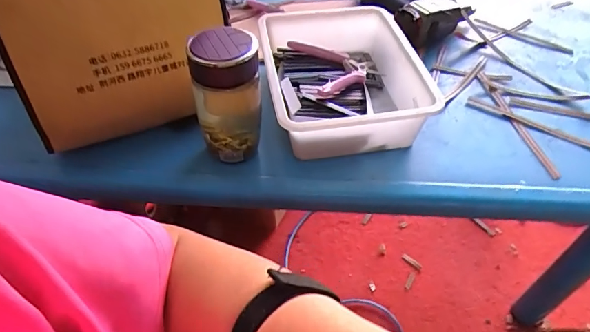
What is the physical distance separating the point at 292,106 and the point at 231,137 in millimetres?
84

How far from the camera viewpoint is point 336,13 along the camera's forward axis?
2.144 feet

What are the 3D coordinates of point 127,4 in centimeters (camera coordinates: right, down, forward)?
(-18.4, -17.7, 47.2)

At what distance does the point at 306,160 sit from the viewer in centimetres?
55.7

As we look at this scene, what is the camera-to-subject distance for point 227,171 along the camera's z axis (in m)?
0.536

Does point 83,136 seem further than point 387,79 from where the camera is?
No

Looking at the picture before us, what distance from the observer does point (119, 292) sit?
0.844 feet

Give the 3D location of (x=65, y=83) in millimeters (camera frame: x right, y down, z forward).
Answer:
(-260, -94, 488)

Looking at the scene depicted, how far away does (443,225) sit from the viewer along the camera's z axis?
103.0 cm

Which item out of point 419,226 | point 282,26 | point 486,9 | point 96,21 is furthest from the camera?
point 419,226

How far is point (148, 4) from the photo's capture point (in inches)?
18.89

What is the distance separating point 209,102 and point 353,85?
22.0cm

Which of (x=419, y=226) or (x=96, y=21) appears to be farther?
(x=419, y=226)

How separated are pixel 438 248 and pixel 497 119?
0.487 m

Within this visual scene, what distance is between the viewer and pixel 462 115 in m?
0.616

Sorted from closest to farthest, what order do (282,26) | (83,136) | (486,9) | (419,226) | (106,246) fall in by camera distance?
(106,246), (83,136), (282,26), (486,9), (419,226)

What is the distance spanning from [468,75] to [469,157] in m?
0.185

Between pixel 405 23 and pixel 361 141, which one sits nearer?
pixel 361 141

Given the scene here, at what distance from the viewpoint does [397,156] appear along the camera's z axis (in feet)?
1.846

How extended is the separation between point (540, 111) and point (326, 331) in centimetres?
56.0

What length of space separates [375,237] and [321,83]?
0.531 metres

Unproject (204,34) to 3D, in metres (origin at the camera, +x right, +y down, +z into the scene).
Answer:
(-0.096, -0.139, 0.457)

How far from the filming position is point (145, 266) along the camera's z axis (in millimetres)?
272
